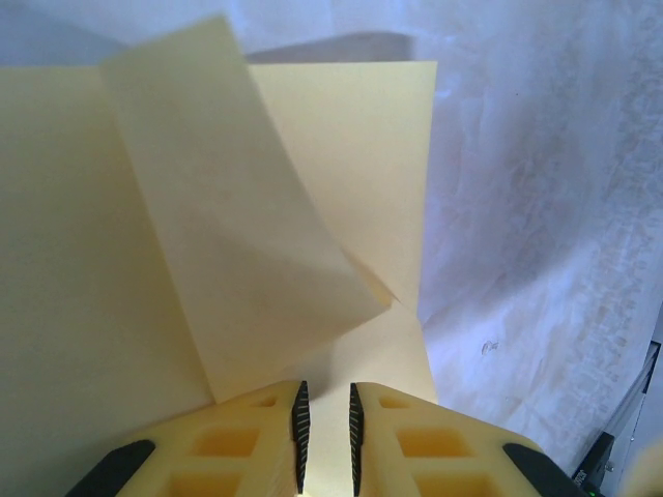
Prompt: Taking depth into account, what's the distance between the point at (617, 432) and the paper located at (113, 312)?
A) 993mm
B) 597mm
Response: B

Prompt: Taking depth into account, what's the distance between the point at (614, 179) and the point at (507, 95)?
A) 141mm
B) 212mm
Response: A

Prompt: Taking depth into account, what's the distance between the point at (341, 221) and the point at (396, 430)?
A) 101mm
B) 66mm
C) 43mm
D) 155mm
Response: C

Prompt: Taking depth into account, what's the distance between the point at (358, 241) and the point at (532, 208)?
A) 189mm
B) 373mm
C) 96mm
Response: C

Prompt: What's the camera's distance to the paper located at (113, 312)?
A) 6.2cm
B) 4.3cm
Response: A

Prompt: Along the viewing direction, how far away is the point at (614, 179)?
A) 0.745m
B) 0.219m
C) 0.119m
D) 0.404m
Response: B

